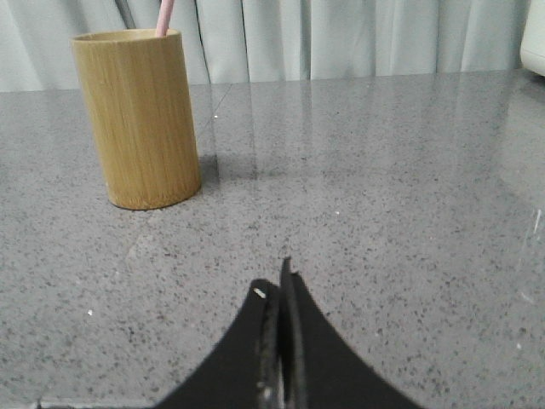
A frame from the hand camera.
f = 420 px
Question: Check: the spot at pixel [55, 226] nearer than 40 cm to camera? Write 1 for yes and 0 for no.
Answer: 1

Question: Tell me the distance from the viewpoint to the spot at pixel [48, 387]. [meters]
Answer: 0.20 m

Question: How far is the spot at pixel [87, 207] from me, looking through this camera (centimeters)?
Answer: 36 cm

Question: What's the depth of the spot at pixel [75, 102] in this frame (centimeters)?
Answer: 69 cm

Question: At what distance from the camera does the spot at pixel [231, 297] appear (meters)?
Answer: 0.25 m

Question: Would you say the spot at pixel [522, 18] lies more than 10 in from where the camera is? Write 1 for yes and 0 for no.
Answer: 1

